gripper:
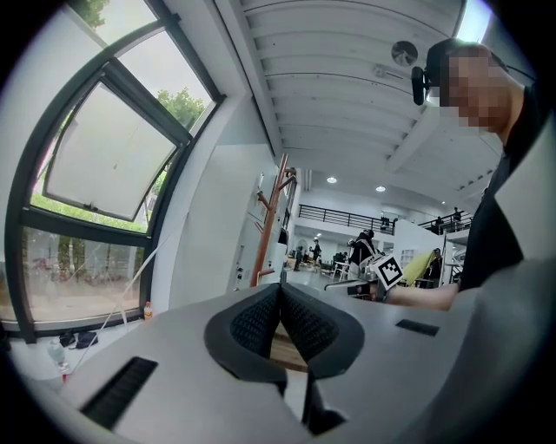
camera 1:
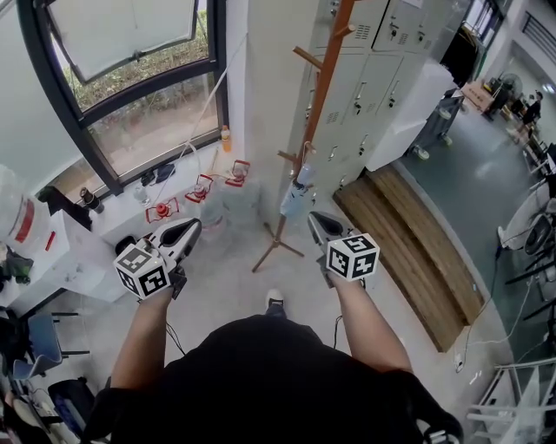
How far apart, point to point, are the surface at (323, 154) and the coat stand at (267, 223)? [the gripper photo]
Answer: That's roughly 227.0 cm.
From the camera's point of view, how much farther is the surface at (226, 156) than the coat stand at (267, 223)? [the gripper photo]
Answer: 23.8 cm.
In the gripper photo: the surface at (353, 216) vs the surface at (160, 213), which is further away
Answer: The surface at (353, 216) is deeper.
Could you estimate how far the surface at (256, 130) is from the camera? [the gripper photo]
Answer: Roughly 146.8 cm.
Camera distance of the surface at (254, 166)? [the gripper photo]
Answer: That's 74.9 cm.
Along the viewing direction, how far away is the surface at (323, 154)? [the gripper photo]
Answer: About 223.5 cm from the camera.
